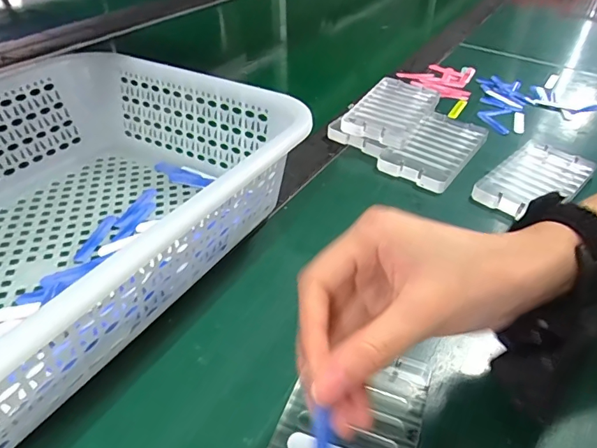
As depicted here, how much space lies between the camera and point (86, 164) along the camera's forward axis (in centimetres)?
43.8

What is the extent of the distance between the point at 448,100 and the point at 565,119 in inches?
5.06

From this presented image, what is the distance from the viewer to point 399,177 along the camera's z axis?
413 mm

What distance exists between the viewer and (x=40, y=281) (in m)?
0.318

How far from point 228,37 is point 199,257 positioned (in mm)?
1846

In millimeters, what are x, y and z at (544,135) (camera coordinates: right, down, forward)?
(253, -91, 455)

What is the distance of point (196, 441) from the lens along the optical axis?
0.235 metres

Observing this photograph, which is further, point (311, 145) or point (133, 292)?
point (311, 145)

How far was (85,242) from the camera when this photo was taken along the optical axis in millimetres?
350

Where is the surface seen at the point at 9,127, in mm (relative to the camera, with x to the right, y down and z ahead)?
(-237, -79, 399)

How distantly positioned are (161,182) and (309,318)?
268mm

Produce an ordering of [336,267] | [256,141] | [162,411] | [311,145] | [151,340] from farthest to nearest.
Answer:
1. [311,145]
2. [256,141]
3. [151,340]
4. [162,411]
5. [336,267]

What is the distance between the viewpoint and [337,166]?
0.432 metres

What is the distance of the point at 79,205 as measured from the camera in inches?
15.25

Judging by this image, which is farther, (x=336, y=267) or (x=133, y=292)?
(x=133, y=292)

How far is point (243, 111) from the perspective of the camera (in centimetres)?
37.1

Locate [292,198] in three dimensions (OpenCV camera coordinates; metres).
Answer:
(-0.005, -0.022, 0.395)

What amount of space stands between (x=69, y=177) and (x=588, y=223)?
0.400 m

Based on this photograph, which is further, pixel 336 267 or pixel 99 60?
pixel 99 60

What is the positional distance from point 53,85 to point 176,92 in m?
0.112

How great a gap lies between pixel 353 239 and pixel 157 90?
0.295 meters

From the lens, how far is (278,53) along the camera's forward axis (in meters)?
1.904

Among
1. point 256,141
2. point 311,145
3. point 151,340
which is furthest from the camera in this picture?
point 311,145
